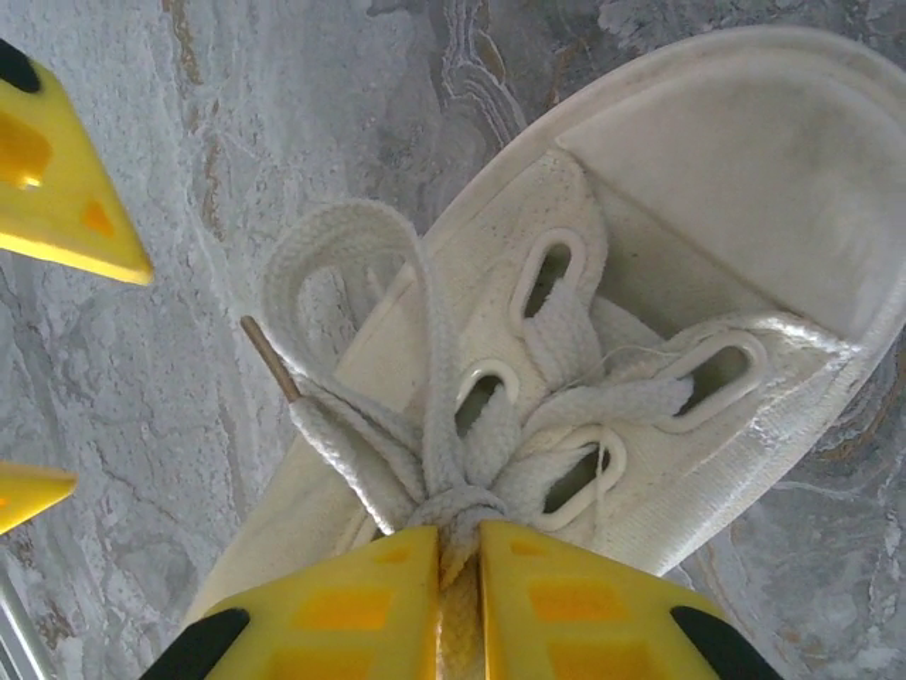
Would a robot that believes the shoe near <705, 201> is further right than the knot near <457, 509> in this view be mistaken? no
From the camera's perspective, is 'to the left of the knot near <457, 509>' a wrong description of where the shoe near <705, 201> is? yes
